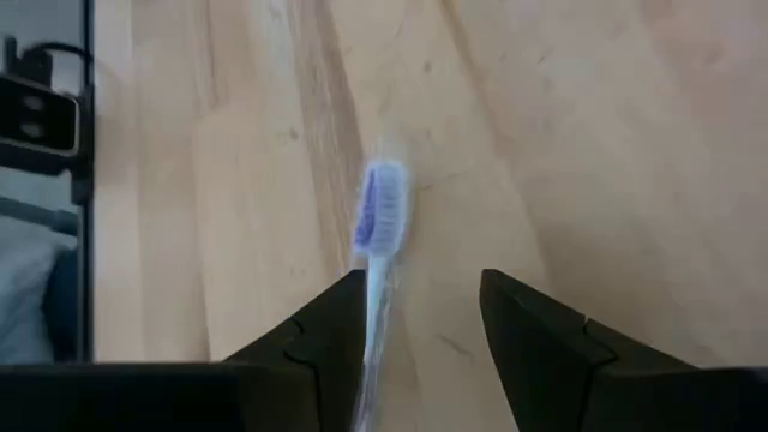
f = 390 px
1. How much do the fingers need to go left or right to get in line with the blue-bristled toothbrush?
Left 0.4 inches
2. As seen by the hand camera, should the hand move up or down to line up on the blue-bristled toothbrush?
Up
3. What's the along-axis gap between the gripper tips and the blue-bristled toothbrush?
~1.1 inches
